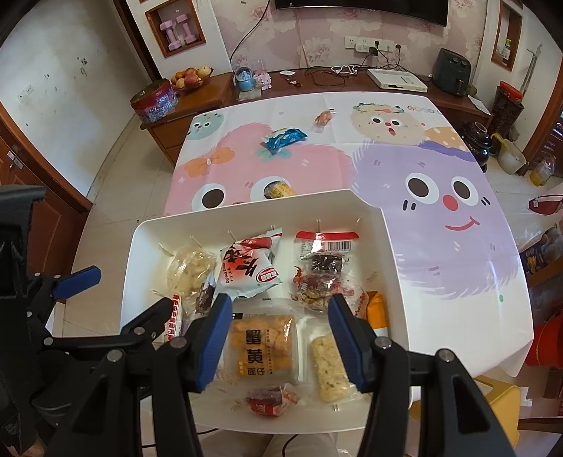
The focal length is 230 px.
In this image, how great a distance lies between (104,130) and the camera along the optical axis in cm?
161.0

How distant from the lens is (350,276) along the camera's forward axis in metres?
0.277

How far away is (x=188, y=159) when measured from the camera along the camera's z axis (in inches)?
17.62

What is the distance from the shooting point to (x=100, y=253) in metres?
1.215

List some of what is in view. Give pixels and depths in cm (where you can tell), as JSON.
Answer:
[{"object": "cartoon tablecloth", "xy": [427, 214], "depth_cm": 30.4}, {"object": "yellow stool", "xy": [501, 403]}, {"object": "red packet", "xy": [271, 401], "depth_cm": 17.0}, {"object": "white tray", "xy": [136, 251], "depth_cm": 26.1}, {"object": "orange noodle packet", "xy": [266, 346], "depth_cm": 21.7}]

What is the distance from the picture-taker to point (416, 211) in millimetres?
310

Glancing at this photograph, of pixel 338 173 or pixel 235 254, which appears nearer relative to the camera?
pixel 235 254

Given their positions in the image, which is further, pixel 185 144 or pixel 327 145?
pixel 185 144

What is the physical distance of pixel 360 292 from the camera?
265mm

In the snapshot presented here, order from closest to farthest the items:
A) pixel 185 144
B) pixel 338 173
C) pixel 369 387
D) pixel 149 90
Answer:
pixel 369 387, pixel 338 173, pixel 185 144, pixel 149 90

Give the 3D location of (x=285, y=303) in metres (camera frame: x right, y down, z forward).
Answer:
(0.005, 0.086, 0.252)

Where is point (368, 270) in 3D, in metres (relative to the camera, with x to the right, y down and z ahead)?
(0.107, 0.051, 0.261)

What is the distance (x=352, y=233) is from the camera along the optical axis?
298mm

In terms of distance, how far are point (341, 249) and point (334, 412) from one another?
0.205 m

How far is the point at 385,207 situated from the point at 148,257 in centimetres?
35.8

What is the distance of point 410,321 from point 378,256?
0.106 m

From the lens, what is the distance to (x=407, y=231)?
0.297m

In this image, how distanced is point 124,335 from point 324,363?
0.199 m
